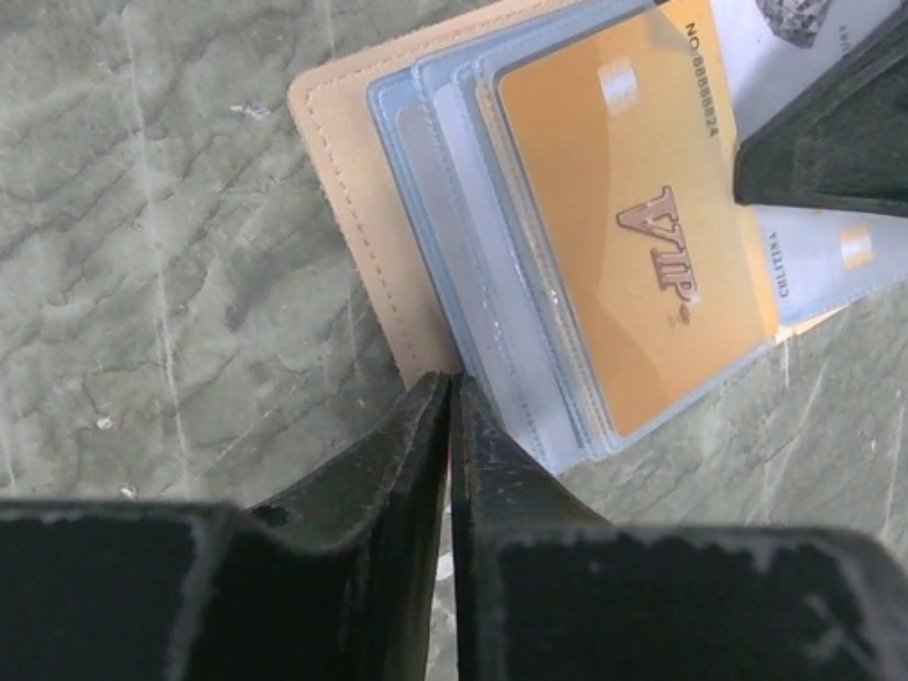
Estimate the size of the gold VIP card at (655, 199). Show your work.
True size ~ 8.5 cm
Endpoints: (597, 32), (717, 377)
Apparent size = sqrt((717 - 597)**2 + (377 - 32)**2) = 365 px
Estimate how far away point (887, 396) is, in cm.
21.4
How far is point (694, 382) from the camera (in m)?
0.17
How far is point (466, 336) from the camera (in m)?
0.15
